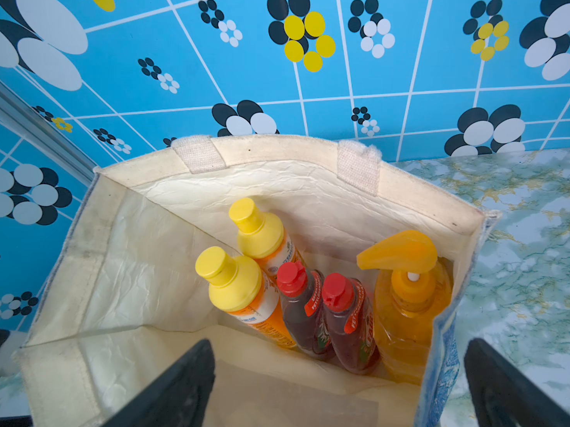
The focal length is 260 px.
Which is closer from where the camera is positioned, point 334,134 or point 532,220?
point 532,220

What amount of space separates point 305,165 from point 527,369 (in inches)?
15.04

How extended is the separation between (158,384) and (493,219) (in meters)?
0.167

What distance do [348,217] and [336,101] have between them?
1.008 feet

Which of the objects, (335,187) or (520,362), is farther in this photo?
(520,362)

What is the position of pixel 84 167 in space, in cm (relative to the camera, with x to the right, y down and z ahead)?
(-49.8, -11.2, 77.0)

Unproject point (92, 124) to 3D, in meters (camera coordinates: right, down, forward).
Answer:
(-0.425, -0.190, 0.677)

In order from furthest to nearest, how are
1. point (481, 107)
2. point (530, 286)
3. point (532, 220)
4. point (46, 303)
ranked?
point (481, 107) → point (532, 220) → point (530, 286) → point (46, 303)

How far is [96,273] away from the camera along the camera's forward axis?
0.275m

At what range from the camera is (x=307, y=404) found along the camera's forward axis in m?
0.322

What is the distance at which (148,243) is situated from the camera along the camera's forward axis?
0.320 metres

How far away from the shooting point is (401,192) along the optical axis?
0.577 ft

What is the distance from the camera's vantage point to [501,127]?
44.8cm

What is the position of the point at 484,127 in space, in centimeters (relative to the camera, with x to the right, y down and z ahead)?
(40.5, -16.3, 45.8)

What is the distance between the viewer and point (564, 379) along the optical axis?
0.894 feet

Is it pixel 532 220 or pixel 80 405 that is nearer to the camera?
pixel 80 405

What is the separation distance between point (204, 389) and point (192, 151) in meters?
0.210

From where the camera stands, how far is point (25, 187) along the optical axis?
0.687 m

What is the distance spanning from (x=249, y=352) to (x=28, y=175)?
644 mm

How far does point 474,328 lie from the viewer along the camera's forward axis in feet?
1.109

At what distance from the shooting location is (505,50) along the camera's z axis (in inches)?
14.01

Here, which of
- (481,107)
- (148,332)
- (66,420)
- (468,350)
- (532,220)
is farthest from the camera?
(481,107)

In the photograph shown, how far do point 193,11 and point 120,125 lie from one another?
0.333 m
